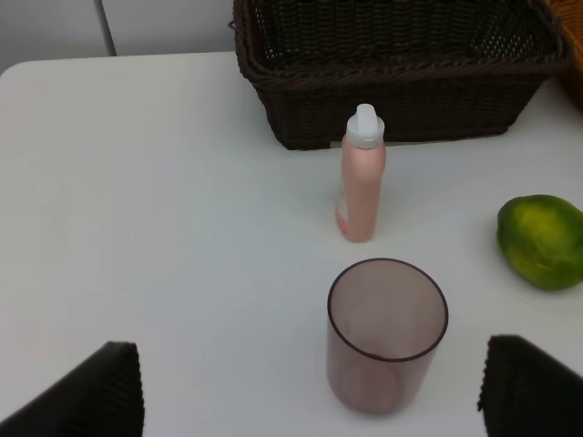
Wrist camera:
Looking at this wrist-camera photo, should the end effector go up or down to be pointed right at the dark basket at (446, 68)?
Up
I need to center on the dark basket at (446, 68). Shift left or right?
Right
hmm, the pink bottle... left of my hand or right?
Right
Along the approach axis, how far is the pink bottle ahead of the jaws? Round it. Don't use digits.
Twenty-nine centimetres
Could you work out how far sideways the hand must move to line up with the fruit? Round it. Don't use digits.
Right: eighteen centimetres
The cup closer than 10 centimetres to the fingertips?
No
